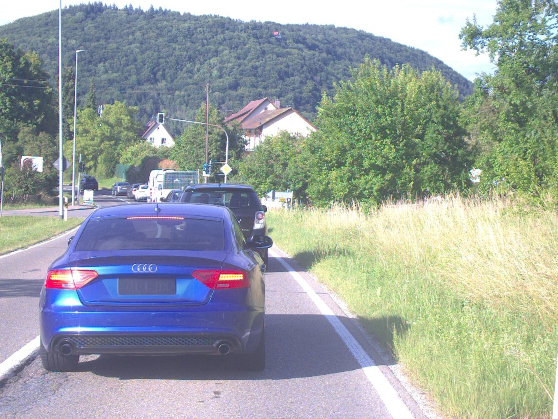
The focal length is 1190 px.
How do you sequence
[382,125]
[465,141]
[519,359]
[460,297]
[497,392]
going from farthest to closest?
[465,141] → [382,125] → [460,297] → [519,359] → [497,392]

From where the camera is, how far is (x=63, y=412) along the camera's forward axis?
26.4ft

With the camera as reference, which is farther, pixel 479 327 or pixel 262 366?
pixel 479 327

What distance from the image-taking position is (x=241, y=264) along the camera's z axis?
902 centimetres

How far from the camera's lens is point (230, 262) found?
898cm

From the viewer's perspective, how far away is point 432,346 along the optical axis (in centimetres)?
1024

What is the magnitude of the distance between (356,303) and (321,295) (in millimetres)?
1250

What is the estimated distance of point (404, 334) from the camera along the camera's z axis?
10890mm

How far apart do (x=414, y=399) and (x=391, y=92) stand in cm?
3940

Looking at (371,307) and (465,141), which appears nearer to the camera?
(371,307)

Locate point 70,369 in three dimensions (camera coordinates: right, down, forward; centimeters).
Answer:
(-166, 126, 951)

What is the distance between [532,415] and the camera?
763 centimetres

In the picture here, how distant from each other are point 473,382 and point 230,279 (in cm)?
194

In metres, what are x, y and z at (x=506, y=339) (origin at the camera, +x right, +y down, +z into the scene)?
(1.93, 1.09, 10.12)

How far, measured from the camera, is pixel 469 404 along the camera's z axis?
7.92 metres

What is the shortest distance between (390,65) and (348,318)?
3552cm

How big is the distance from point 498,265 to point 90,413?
27.2ft

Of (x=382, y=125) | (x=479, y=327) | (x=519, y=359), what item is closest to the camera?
(x=519, y=359)

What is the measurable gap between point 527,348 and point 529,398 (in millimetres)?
1828

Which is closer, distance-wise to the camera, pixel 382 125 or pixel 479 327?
pixel 479 327

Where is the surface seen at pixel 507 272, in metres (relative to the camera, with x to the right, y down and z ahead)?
(2.79, 0.76, 14.65)

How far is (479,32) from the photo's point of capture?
42873 mm

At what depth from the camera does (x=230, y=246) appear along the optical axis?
29.8ft
